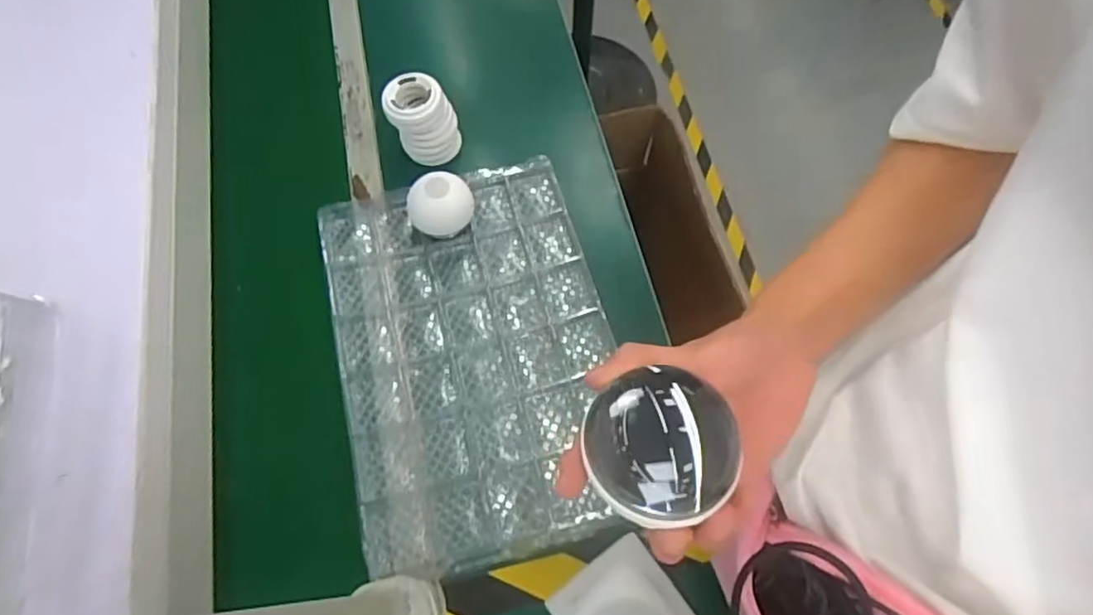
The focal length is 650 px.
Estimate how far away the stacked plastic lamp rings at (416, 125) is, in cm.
83.7
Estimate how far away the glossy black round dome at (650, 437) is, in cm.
32.3
